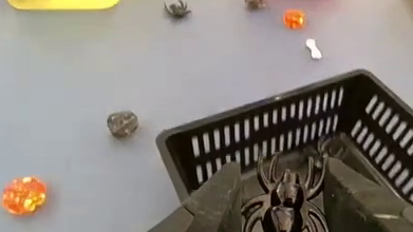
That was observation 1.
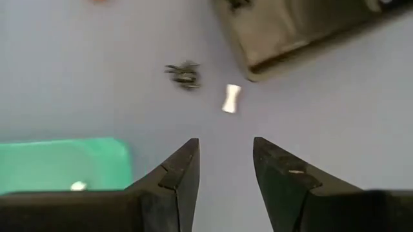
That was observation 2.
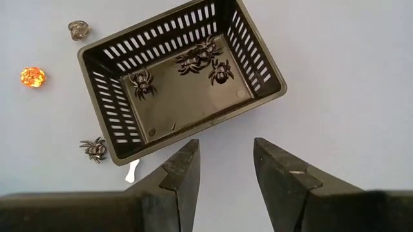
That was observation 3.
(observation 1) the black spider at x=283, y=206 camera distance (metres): 0.10
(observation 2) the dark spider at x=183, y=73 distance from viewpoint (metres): 0.19
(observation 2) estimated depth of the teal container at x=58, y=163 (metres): 0.19
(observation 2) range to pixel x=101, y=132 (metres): 0.20
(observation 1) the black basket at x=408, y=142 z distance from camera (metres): 0.21
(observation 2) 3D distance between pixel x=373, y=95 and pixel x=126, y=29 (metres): 0.23
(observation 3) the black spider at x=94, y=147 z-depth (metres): 0.23
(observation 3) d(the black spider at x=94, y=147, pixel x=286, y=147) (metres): 0.20
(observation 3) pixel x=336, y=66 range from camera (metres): 0.23
